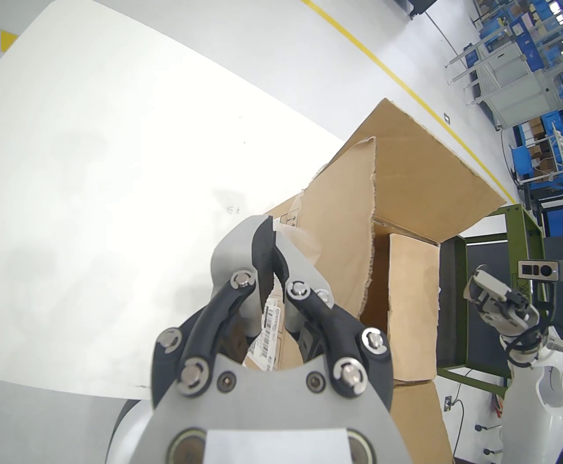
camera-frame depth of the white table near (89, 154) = 11.6 inches
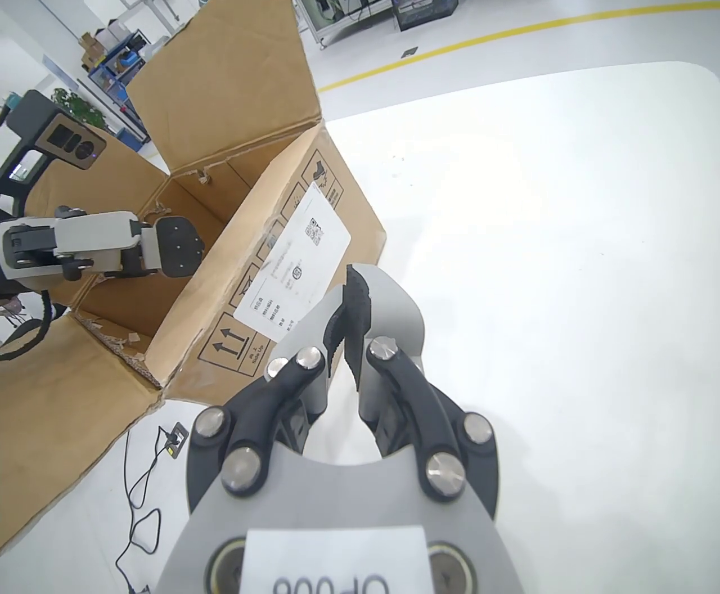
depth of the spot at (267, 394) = 2.9 inches
